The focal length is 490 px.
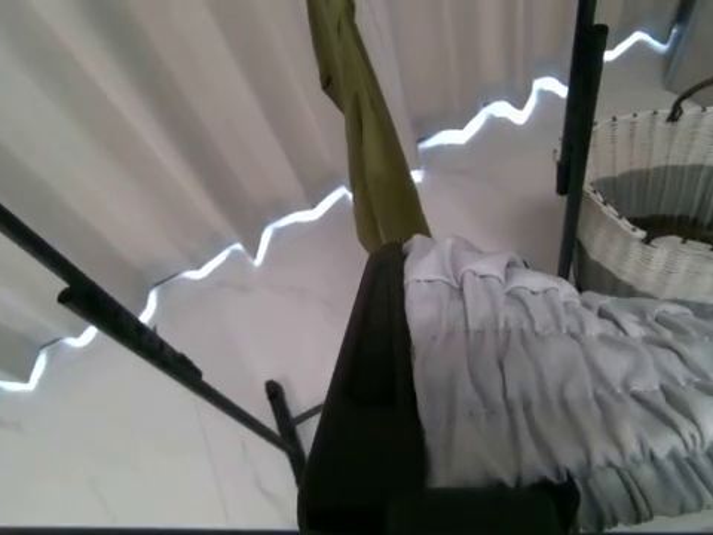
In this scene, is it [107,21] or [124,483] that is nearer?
[107,21]

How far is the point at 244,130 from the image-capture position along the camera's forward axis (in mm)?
1254

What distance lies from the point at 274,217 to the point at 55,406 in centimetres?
82.7

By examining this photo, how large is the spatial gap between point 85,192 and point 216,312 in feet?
1.551

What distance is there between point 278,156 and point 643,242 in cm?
94.5

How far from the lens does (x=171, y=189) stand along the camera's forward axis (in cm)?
128.5

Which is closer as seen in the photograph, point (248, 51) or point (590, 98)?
point (590, 98)

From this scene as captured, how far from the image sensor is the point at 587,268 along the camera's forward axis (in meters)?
0.908

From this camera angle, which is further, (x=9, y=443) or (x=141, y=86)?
(x=9, y=443)

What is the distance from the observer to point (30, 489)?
1244 millimetres

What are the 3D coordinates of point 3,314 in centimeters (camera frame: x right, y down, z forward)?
(-95.7, 12.7, 130.6)

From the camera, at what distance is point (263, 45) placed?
110.6cm

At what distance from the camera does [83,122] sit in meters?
1.055

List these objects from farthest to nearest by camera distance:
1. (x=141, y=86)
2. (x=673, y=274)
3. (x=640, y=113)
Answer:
(x=141, y=86) → (x=640, y=113) → (x=673, y=274)

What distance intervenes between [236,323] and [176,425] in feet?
1.027

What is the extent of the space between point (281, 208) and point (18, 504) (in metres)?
1.049

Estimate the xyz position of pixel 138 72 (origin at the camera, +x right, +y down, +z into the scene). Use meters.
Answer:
(-0.461, -0.414, 1.023)

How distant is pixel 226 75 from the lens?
112.1 centimetres

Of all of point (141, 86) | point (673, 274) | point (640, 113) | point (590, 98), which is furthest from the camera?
point (141, 86)

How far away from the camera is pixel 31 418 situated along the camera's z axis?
53.80 inches

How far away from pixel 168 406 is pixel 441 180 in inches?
40.66

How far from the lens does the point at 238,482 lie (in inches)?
44.53

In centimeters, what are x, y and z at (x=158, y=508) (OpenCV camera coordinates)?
(-47.2, 57.5, 114.0)
